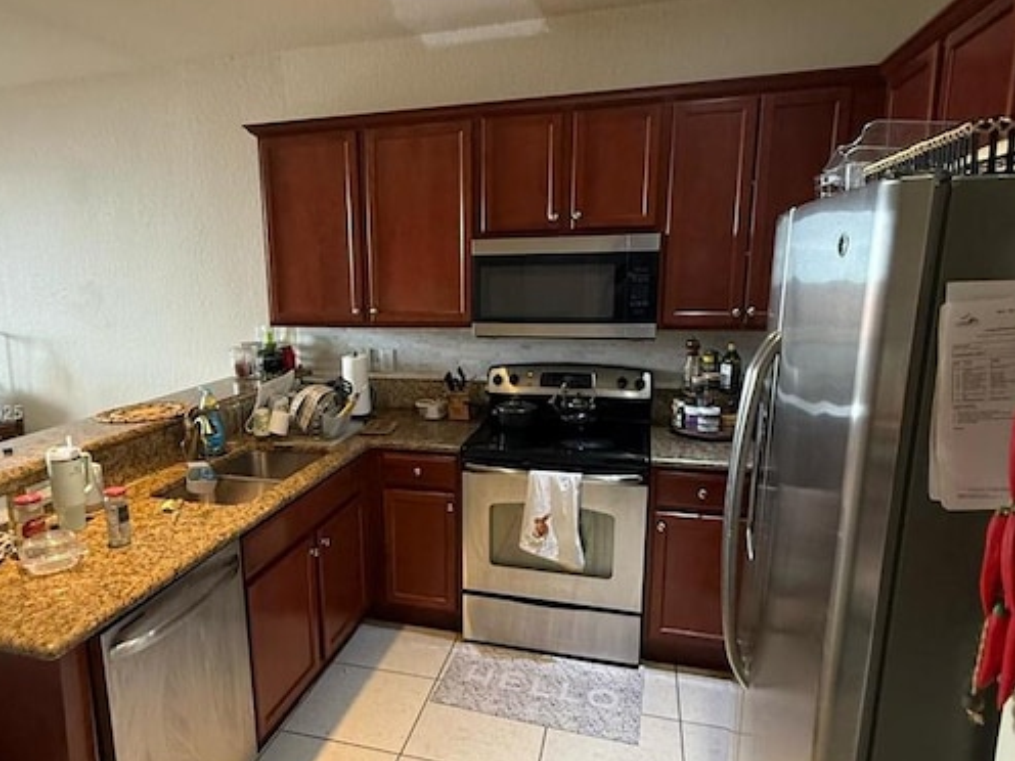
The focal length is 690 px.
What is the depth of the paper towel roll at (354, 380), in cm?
327.7
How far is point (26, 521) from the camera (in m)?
1.933
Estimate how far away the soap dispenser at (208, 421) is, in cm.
271.5
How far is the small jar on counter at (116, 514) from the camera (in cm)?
187.9
